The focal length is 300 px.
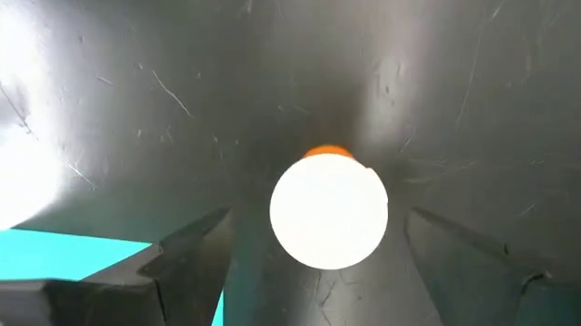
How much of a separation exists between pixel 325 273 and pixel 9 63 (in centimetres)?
22.6

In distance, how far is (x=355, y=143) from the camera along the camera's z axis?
0.537 ft

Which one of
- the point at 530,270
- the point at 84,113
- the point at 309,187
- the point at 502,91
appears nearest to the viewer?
the point at 530,270

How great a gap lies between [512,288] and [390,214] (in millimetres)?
109

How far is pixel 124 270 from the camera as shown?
61 mm

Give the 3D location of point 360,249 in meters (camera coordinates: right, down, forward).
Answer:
(0.024, 0.030, 0.104)

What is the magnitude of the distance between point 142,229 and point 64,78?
101 millimetres

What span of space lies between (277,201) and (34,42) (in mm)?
181

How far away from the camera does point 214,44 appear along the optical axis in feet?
0.537

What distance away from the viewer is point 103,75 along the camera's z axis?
6.86 inches

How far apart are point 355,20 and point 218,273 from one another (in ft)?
0.443

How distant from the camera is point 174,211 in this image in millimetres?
184

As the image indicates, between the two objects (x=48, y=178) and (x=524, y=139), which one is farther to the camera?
(x=48, y=178)

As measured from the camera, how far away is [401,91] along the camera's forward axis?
6.15 inches

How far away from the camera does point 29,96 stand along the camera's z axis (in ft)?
0.598

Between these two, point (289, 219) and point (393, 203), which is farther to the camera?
point (393, 203)

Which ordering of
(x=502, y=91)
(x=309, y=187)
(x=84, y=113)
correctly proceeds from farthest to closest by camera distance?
(x=84, y=113) → (x=502, y=91) → (x=309, y=187)

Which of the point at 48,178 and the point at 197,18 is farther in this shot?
the point at 48,178

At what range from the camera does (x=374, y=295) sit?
0.178 m

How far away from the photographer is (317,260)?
0.348ft

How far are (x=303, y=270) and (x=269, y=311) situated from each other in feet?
0.119

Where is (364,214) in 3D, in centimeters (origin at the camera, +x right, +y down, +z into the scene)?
(2.5, 1.8, 10.2)

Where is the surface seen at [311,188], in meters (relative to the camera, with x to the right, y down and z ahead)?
(0.007, 0.009, 0.103)
